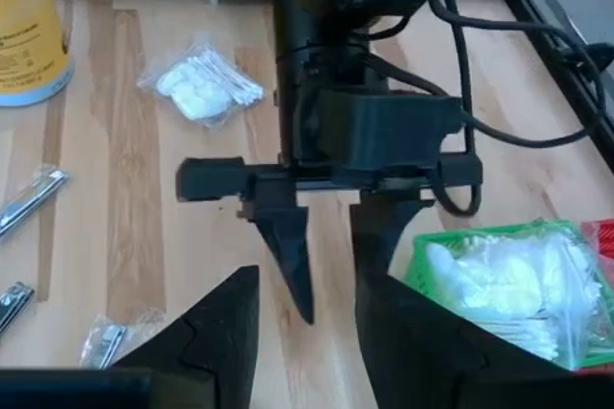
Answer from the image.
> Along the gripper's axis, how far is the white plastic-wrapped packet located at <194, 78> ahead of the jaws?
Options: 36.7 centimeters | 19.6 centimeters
36.7 centimeters
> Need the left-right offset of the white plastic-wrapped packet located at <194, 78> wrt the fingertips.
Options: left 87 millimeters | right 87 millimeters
left 87 millimeters
